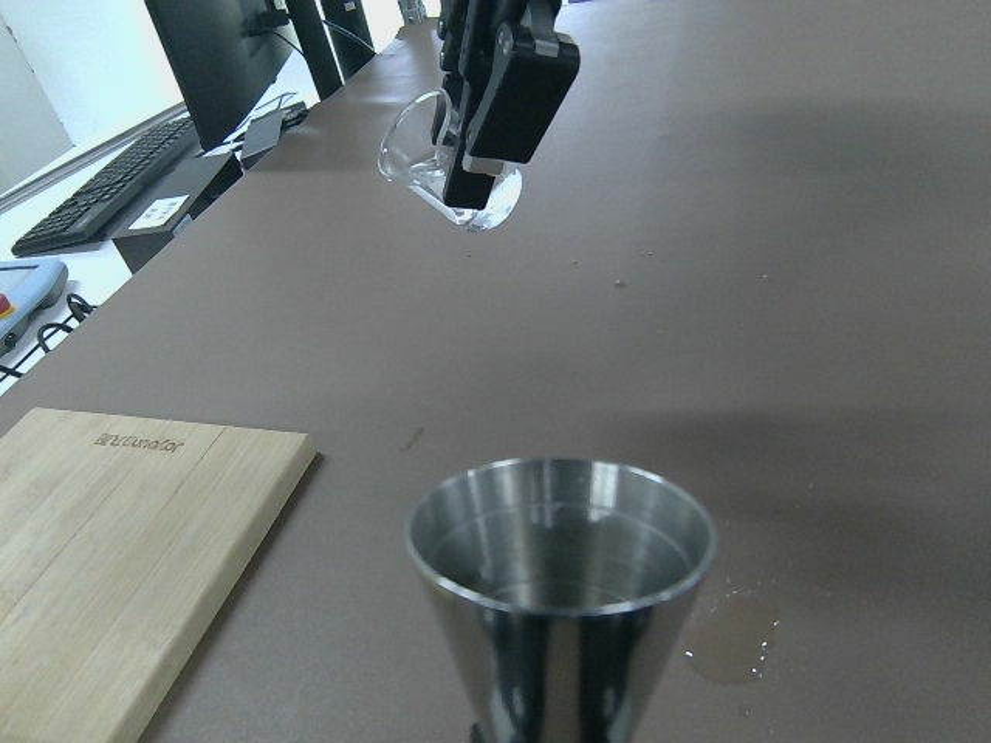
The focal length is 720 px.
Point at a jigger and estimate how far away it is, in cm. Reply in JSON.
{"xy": [562, 565], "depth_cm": 13.7}
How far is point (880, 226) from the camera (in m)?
0.544
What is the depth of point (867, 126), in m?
0.672
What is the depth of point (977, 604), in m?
0.314
